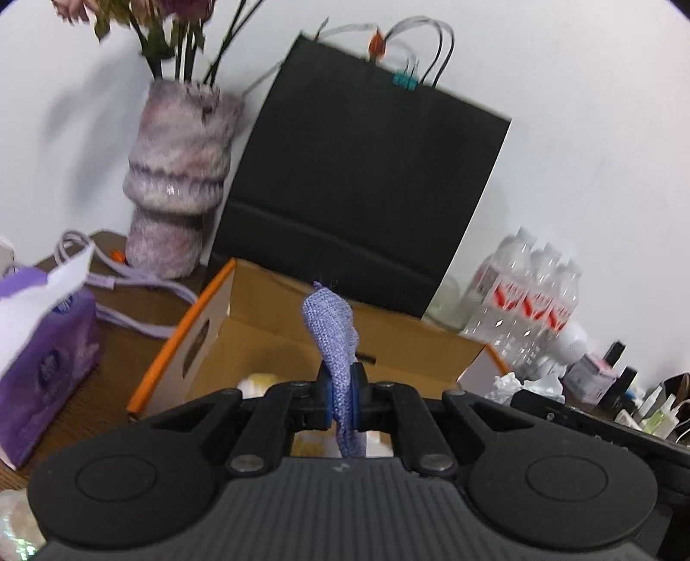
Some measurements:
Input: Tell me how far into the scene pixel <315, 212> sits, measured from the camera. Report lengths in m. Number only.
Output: 0.332
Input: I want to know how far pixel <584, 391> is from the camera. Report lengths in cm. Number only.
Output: 49.8
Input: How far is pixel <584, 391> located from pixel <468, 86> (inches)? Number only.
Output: 23.8
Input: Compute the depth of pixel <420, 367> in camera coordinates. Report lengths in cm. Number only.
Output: 39.3
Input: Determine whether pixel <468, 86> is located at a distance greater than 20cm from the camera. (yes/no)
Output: Yes
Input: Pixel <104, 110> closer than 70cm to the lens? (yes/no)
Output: Yes
